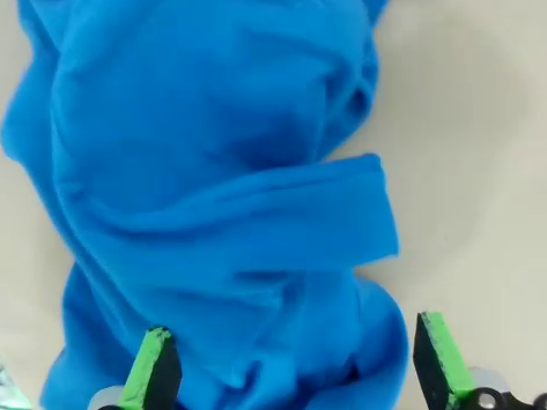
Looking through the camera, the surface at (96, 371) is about 0.16 m away.
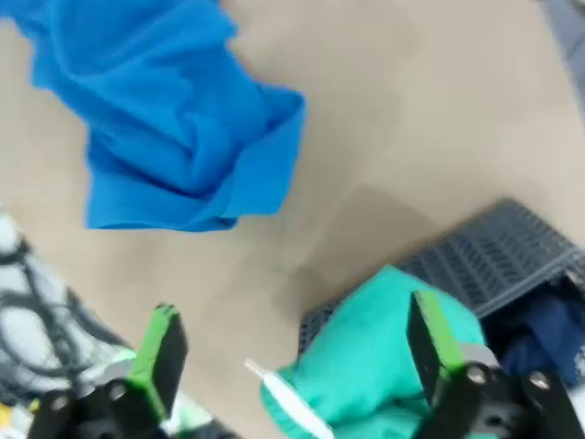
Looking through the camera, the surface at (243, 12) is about 0.30 m away.
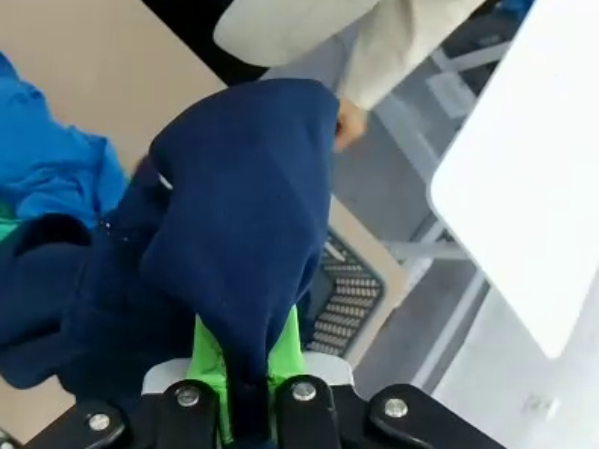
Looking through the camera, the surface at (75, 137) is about 0.65 m away.
